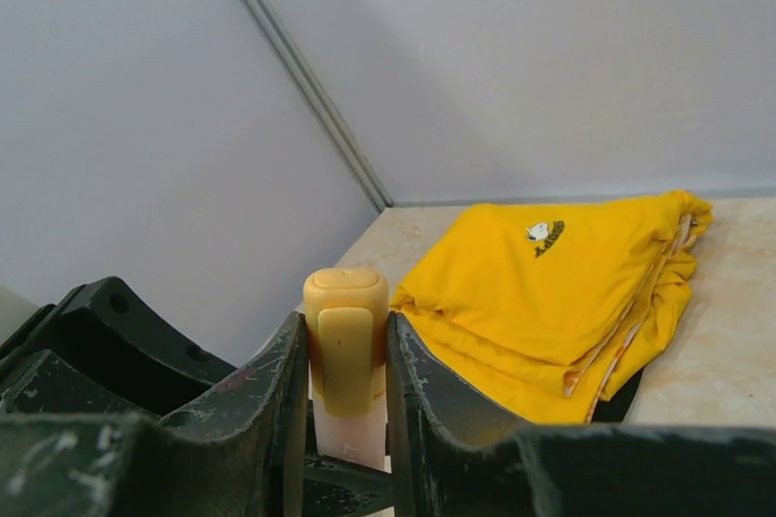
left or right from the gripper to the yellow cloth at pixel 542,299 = Right.
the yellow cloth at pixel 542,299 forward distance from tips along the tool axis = 21 cm.
